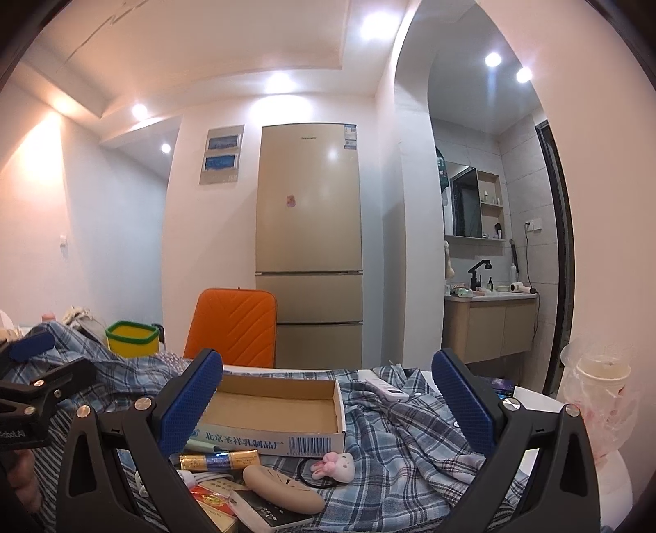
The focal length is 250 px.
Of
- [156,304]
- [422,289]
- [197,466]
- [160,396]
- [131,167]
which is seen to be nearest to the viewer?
[160,396]

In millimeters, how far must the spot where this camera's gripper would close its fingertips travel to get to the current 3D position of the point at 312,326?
1097

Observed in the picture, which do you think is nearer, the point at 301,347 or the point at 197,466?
the point at 197,466

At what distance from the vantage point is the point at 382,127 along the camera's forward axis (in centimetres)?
158.9

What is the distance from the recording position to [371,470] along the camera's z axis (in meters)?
0.223

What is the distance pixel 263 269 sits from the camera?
1193 millimetres

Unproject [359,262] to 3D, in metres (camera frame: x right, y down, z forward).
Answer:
(0.152, -0.068, 1.215)

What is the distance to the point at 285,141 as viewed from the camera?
1.189 metres

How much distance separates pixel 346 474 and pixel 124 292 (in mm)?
3417

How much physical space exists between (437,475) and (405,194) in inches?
52.50

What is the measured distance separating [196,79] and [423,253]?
212.8 cm

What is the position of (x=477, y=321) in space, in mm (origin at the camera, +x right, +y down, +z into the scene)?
(893, 266, 1296)

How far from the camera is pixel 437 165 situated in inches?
51.19

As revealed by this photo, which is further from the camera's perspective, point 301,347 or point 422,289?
point 422,289

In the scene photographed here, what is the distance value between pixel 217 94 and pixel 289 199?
56.85 inches

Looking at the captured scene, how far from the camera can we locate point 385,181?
1637 millimetres

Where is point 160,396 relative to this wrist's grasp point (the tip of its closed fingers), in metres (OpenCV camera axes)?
(-0.060, 0.006, -0.062)

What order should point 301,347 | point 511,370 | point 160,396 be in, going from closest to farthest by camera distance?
1. point 160,396
2. point 301,347
3. point 511,370

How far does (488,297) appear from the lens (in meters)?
1.291

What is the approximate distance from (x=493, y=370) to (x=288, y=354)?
5.817ft

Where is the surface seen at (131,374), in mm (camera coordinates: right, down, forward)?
(-348, 174, 320)

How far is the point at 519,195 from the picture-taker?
1.612 m

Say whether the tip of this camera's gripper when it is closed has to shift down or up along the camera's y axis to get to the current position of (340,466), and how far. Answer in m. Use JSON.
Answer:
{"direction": "down", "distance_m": 0.168}

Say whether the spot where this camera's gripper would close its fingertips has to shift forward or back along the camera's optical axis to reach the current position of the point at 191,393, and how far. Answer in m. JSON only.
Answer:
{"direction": "back", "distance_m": 0.052}

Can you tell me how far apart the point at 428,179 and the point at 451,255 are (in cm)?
69.9

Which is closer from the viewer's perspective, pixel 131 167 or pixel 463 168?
pixel 463 168

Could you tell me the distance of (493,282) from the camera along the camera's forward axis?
1745 mm
